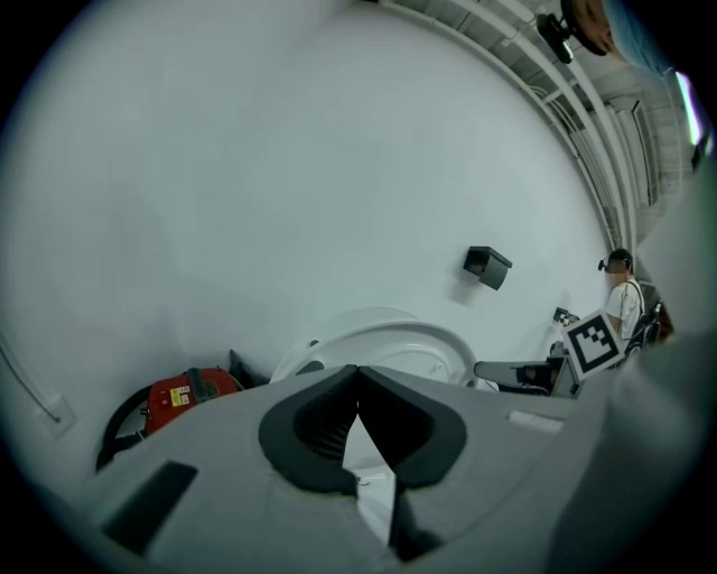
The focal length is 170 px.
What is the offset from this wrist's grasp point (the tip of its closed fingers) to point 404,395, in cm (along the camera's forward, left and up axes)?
(-3.9, -1.4, 0.0)

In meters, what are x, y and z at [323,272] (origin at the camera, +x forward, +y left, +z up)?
(0.569, 0.122, 0.035)

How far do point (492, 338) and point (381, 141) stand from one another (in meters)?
1.052

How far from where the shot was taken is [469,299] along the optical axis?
675 millimetres

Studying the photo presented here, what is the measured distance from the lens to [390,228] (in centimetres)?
57.3

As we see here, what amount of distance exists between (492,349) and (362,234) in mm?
920

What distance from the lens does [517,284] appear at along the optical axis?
713mm

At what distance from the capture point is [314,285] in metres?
0.572

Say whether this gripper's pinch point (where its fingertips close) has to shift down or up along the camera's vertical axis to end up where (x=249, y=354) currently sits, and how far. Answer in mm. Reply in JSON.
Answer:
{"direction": "down", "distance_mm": 234}

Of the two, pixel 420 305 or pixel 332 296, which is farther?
pixel 420 305

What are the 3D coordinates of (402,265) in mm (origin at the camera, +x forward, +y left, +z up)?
(603, -160, 66)

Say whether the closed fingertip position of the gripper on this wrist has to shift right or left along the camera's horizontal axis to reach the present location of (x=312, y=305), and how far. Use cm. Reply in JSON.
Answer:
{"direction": "left", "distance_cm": 17.4}

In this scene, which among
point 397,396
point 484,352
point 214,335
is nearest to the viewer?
point 397,396

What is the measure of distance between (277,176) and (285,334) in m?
0.563

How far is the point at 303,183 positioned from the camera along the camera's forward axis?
505 millimetres

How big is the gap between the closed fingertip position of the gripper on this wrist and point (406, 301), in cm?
54.8

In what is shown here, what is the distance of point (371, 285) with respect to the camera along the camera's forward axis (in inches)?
23.62

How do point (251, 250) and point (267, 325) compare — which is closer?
point (251, 250)

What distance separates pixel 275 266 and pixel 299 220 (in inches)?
6.95

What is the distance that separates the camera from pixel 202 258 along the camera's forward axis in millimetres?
491

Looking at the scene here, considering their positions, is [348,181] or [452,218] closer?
[348,181]

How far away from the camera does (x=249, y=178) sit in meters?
0.471

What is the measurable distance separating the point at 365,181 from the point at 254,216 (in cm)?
39.9

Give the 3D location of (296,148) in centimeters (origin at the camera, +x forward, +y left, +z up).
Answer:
(47.5, 21.7, 46.7)

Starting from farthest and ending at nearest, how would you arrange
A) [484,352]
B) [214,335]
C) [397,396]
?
[484,352], [214,335], [397,396]

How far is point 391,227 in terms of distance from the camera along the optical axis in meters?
0.573

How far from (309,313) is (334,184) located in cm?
45.6
